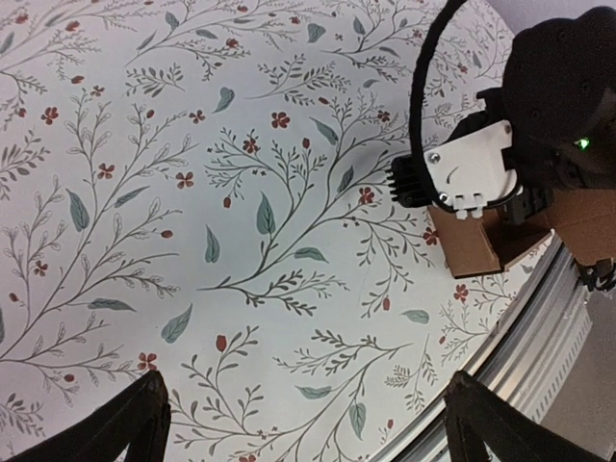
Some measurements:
If the gripper is at the image centre, which way, left or right, must it move in the image to reach the green light located at (x=584, y=141)?
Answer: right
If a printed copy of the photo were rotated by 180 degrees twice, where would the box located at (x=484, y=245) be, left or right?
Answer: right
